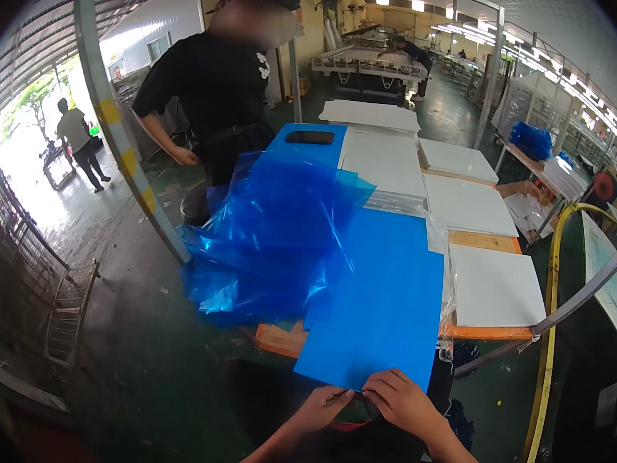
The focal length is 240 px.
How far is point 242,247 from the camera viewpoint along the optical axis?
47.9cm

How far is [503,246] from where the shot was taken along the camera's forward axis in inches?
22.99

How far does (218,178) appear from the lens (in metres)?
0.72

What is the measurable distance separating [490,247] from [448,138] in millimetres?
2565

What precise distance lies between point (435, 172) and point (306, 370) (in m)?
0.85

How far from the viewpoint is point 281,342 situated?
1.01 m

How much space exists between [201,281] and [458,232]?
0.70m

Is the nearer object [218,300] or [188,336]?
[218,300]

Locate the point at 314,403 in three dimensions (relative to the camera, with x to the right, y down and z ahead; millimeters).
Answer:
(9, 294, 326)

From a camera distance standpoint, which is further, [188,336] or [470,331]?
[188,336]

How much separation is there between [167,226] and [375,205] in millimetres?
503

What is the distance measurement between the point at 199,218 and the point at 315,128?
0.56m

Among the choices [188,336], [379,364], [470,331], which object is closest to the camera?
[379,364]

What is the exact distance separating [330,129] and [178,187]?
6.044 ft

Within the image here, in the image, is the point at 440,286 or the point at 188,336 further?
the point at 188,336

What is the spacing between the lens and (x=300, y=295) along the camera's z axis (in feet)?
1.50

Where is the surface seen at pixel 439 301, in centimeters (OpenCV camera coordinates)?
(27.9, 14.8, 43.4)

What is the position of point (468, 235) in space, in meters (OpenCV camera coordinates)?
(0.489, 0.008, 0.603)

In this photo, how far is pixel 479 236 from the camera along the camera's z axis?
23.64 inches

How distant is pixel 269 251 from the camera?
459 mm

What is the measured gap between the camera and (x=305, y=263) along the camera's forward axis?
0.45 meters

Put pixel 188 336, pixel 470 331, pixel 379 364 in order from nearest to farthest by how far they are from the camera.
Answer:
1. pixel 379 364
2. pixel 470 331
3. pixel 188 336

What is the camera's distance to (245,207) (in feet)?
1.73
